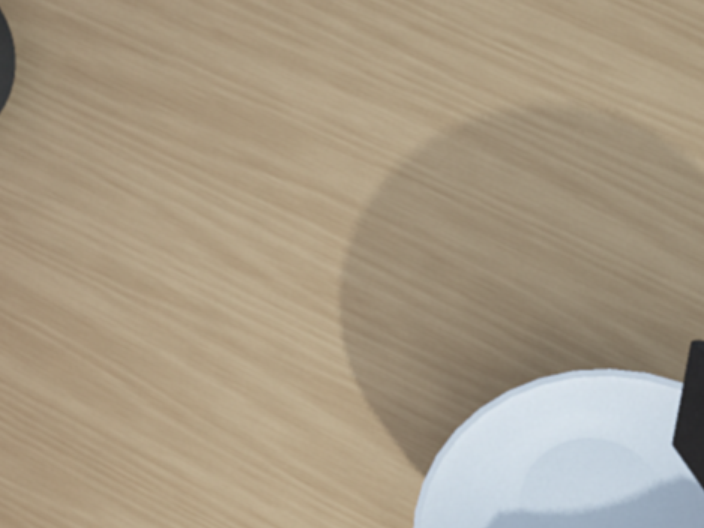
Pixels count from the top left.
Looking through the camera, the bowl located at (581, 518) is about 372 mm away.
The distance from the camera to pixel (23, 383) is 426 mm.
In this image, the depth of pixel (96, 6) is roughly 386 mm.
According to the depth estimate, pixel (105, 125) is 394 mm from the camera.
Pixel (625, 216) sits 351 mm from the camera.
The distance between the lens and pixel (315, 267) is 383 mm.
